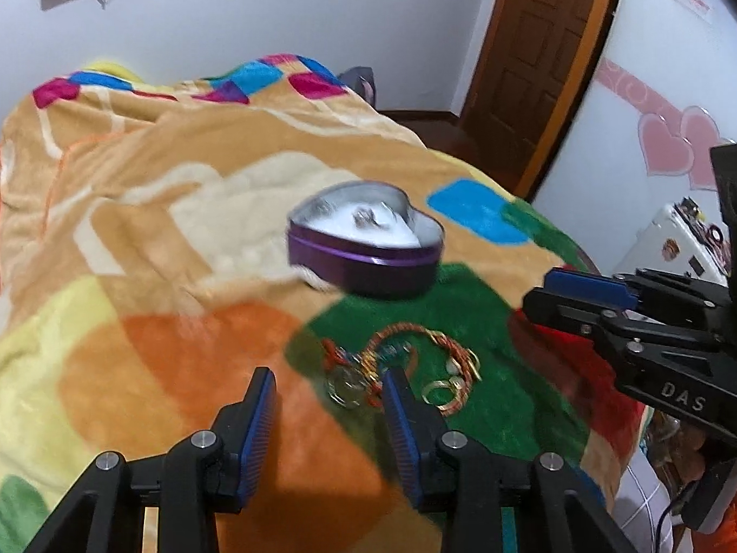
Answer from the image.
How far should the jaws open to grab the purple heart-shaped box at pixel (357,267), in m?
0.095 m.

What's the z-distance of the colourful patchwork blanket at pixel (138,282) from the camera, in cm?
16.5 cm.

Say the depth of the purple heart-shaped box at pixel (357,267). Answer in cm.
19.3 cm.

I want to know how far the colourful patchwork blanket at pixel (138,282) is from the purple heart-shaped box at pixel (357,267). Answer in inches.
5.0 in.

